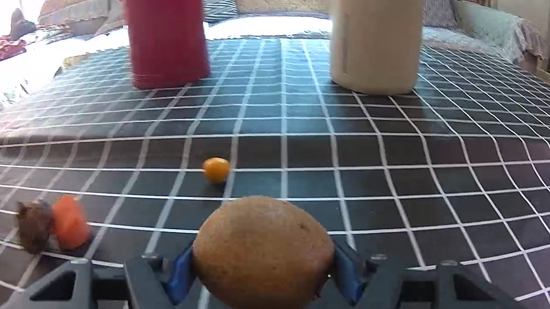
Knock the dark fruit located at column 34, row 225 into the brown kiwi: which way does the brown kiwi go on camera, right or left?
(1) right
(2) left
(1) right
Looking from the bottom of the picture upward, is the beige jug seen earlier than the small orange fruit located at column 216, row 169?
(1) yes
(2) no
(2) no
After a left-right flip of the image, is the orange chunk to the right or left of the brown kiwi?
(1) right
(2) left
(1) right
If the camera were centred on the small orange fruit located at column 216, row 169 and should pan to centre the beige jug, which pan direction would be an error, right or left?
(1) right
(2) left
(2) left
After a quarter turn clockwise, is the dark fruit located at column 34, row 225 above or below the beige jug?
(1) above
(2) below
(1) above
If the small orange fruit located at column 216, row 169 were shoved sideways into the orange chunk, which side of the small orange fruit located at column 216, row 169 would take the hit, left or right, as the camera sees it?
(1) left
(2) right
(1) left
